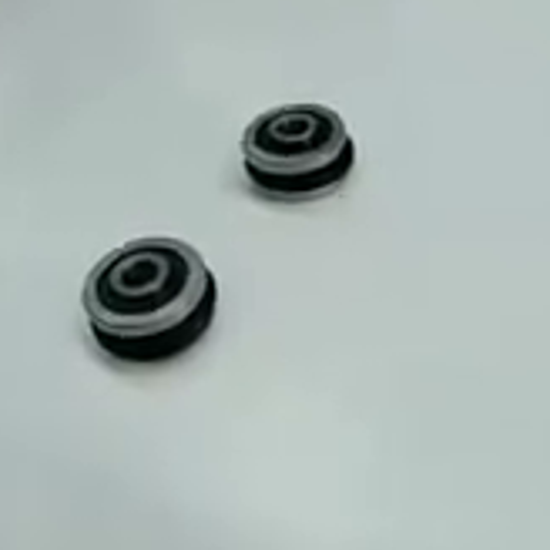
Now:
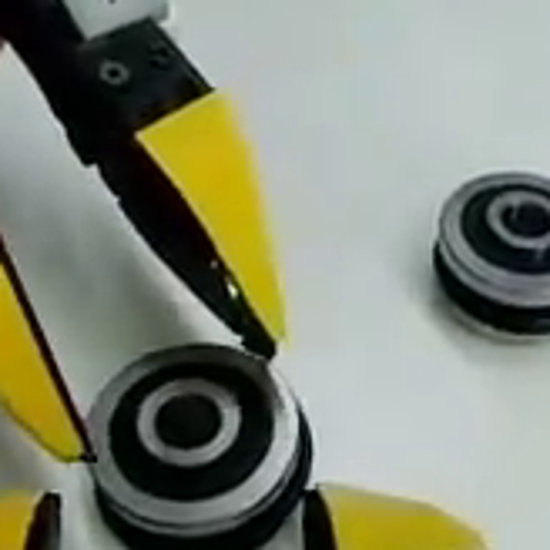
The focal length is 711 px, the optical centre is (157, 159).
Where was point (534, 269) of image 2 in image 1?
[306, 149]
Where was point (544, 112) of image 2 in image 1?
[297, 71]
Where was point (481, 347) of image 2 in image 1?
[290, 205]
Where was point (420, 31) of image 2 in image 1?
[201, 46]
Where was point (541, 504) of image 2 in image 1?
[354, 266]
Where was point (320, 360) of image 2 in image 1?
[198, 241]
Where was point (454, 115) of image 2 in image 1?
[237, 91]
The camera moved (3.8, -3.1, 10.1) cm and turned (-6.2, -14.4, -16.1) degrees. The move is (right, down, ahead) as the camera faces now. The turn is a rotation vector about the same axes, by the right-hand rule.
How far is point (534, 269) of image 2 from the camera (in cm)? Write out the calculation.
Same point in image 1: (306, 149)
Lens distortion: too large to triangulate
Depth by eye: about 13.9 cm
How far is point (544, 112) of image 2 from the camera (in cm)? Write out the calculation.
Same point in image 1: (297, 71)
Lens distortion: too large to triangulate
Depth by eye: about 21.0 cm
